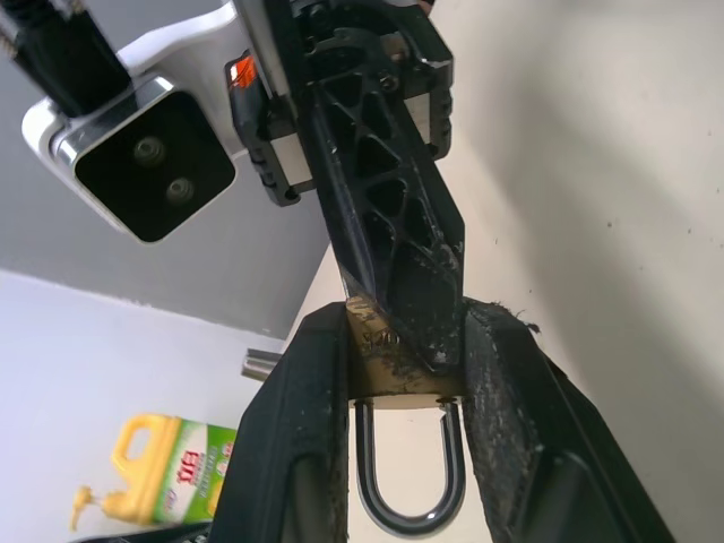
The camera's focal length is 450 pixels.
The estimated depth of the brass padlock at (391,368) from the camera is 9 cm.
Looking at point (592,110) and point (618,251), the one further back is point (592,110).
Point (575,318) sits 18 cm from the camera.
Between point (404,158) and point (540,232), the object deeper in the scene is point (540,232).
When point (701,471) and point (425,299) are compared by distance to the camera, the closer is point (425,299).
